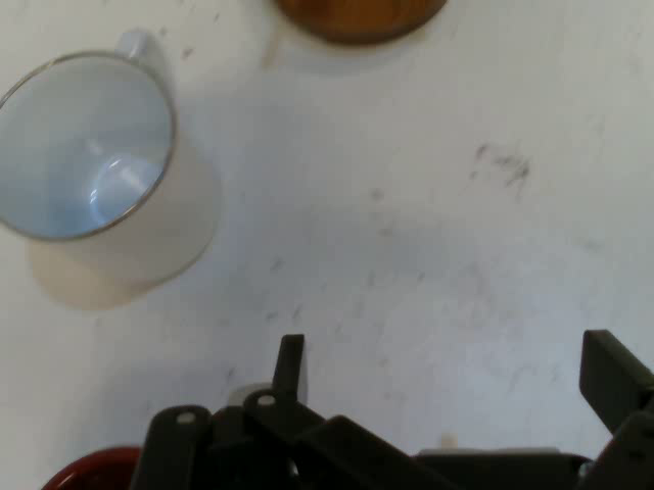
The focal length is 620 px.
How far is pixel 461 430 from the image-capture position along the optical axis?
1.119 ft

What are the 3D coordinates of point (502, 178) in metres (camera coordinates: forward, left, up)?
(0.382, -0.107, 0.041)

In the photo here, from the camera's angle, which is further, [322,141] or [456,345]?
[322,141]

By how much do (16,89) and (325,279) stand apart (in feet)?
0.643

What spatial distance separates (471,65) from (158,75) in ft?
0.711

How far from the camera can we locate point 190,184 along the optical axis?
1.163ft

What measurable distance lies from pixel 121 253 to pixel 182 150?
0.070 meters

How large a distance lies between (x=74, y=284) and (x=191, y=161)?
0.114m

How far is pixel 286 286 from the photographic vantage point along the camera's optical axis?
380 millimetres

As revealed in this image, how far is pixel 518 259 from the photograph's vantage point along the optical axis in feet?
1.198

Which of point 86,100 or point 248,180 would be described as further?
point 248,180

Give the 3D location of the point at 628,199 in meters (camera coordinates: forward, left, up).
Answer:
(0.367, -0.177, 0.026)

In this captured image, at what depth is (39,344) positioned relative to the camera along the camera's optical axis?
0.389 metres

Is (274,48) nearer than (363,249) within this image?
No

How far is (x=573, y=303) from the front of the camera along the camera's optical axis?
353 millimetres

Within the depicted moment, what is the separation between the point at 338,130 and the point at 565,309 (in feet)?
0.587

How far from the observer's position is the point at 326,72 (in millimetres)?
423

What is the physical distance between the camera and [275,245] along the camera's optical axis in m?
0.389

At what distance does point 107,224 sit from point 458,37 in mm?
260

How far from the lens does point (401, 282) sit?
37.1cm

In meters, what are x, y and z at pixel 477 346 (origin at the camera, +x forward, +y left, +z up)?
(0.353, -0.085, -0.058)
